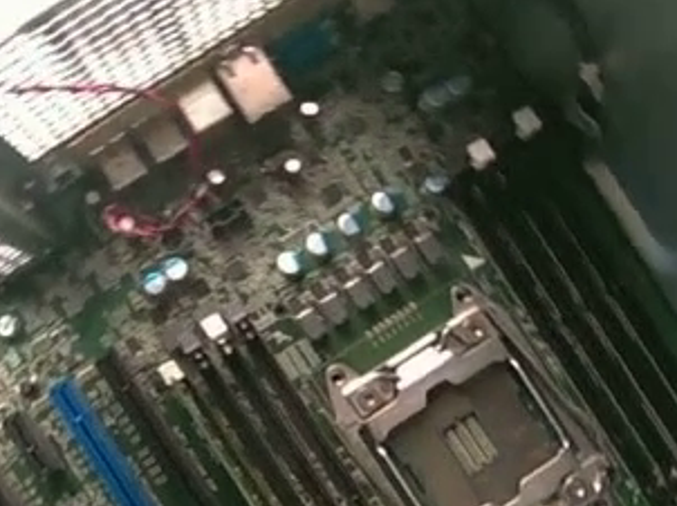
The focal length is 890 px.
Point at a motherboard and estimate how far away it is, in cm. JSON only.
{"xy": [375, 410], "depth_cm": 32.5}
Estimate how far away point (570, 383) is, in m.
0.330
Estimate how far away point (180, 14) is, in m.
0.259
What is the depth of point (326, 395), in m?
0.331
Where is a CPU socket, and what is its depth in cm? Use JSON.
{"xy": [465, 426], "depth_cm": 32.9}
